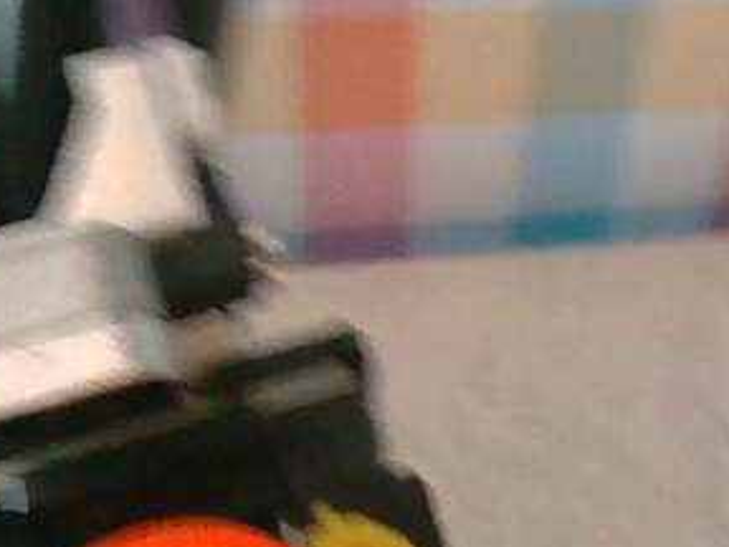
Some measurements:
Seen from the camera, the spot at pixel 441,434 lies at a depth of six hundred eleven millimetres.
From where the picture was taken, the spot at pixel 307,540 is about one hundred eighty-three millimetres away.
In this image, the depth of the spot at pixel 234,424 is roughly one hundred ninety-three millimetres.
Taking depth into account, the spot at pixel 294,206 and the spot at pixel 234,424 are six hundred nineteen millimetres apart.
